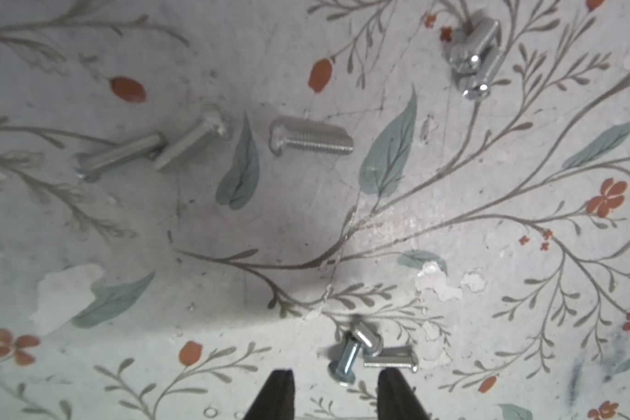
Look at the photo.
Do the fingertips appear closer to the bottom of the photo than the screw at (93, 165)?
Yes.
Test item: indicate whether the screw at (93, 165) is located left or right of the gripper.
That's left.
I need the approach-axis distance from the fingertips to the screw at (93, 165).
0.017 meters more.
